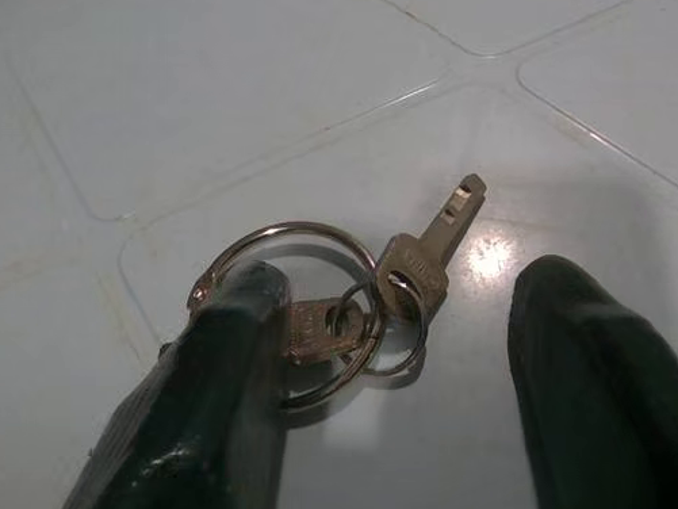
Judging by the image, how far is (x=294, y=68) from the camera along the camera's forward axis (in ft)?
0.530

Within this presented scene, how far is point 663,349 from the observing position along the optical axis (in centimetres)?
7.0

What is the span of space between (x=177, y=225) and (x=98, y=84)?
71 mm

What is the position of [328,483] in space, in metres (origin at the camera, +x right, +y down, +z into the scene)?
(-0.002, 0.039, 0.092)

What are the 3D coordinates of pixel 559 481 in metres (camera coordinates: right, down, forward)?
(0.034, 0.035, 0.084)

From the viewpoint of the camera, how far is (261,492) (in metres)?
0.087

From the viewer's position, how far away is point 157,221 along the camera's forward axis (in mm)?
133

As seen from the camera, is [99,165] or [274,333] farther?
[99,165]

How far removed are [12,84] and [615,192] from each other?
0.597ft

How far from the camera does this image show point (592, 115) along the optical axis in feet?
0.438

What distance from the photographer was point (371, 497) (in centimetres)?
9.0

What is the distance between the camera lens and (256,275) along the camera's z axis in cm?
10.6

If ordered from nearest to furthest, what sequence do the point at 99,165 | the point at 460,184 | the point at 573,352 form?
1. the point at 573,352
2. the point at 460,184
3. the point at 99,165

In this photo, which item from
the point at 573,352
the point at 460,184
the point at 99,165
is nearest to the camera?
the point at 573,352

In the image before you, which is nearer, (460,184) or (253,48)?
(460,184)

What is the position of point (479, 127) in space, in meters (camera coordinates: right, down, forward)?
(0.035, -0.032, 0.136)

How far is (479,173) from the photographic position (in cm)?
12.7

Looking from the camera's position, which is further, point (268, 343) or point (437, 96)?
point (437, 96)

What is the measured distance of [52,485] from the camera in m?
0.098

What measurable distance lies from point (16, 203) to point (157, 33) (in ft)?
0.247

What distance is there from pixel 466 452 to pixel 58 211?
0.114m

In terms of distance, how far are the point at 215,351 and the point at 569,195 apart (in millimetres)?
86

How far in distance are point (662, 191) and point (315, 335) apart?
0.268ft
